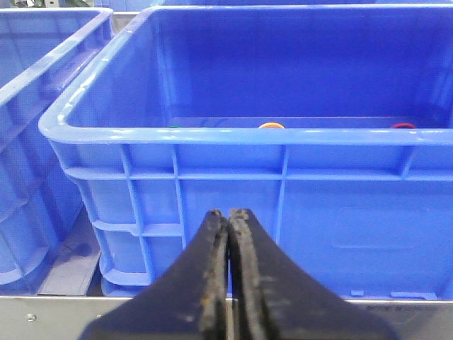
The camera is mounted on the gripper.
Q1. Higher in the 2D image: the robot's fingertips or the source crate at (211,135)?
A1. the source crate at (211,135)

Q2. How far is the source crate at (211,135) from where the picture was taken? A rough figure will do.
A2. 19 cm

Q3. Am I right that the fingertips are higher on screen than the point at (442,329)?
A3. yes

